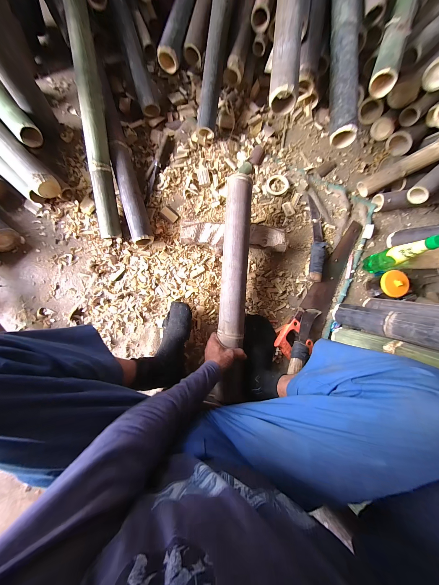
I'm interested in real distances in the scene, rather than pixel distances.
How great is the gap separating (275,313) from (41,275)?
73.1cm

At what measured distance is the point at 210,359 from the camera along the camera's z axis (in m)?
0.499

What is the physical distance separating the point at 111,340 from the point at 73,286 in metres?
0.204

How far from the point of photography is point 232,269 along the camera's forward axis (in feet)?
1.834

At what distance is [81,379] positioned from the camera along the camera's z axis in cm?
35.3

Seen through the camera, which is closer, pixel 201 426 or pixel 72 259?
pixel 201 426

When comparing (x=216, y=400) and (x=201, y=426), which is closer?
(x=201, y=426)

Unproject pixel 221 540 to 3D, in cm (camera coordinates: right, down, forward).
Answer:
(0.1, 19.8, 16.4)

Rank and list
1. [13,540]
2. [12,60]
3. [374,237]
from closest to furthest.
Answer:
[13,540] → [12,60] → [374,237]

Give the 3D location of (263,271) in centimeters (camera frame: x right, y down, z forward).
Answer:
(14.4, -6.6, 66.7)

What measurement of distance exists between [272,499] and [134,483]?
0.169 meters

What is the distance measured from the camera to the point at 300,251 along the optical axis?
2.250 feet

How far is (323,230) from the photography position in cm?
69.0

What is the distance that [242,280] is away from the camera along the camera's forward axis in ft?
1.858

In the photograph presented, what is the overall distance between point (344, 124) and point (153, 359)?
0.746 meters

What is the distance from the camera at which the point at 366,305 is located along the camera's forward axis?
2.112 feet

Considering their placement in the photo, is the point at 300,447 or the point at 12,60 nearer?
the point at 300,447

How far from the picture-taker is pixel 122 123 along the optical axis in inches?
26.49

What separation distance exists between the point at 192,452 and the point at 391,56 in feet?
3.249

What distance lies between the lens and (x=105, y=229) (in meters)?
0.607

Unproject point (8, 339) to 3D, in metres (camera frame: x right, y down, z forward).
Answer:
(-0.312, 0.070, 0.305)

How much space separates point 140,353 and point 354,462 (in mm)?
547

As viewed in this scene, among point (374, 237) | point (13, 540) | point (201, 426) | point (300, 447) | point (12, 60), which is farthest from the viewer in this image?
point (374, 237)
